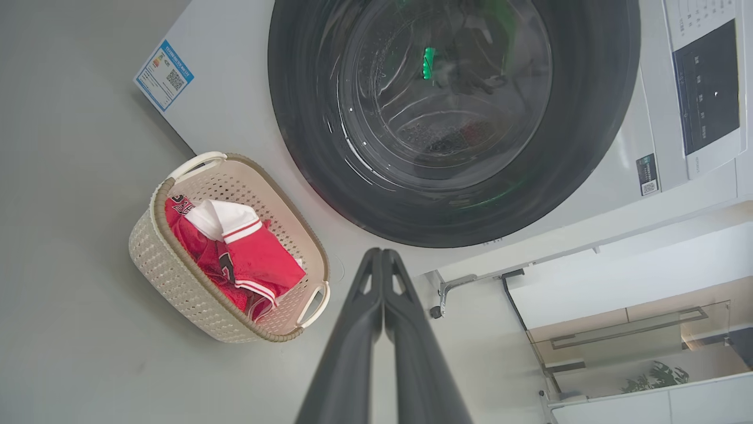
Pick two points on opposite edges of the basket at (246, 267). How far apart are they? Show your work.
Actual size: about 27.6 cm
Edge pixels: (164, 181), (304, 328)
Apparent size = sqrt((304 - 164)^2 + (328 - 181)^2) = 203 px
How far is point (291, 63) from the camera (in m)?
0.41
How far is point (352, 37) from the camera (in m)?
0.41
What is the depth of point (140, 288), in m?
0.41
